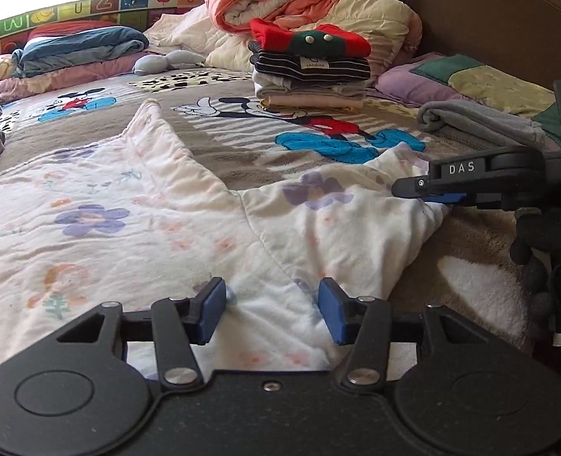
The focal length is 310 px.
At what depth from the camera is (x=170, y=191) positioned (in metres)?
0.23

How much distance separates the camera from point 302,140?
371mm

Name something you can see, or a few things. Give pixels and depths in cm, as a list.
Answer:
- cartoon bedspread [230,140]: 36.0 cm
- dark headboard [500,8]: 59.2 cm

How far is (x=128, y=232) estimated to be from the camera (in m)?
0.18

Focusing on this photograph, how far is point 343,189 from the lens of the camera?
234 millimetres

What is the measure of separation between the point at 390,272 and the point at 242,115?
14.32 inches

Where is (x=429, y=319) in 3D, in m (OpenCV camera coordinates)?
(0.045, 0.028, 0.083)

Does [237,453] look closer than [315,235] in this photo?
Yes

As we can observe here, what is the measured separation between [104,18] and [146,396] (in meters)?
1.79

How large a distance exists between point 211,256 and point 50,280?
0.10 meters

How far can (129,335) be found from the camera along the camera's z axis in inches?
3.47

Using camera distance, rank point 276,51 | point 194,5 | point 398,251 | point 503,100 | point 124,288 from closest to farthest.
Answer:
point 124,288 → point 398,251 → point 276,51 → point 503,100 → point 194,5

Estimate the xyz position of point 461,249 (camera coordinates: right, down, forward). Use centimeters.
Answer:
(14.1, 1.8, 21.2)

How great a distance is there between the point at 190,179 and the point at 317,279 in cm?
12.2

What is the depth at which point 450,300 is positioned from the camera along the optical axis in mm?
172

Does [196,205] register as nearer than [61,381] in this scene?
No

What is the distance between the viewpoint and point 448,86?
59.1 cm

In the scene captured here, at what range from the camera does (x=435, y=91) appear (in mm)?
598
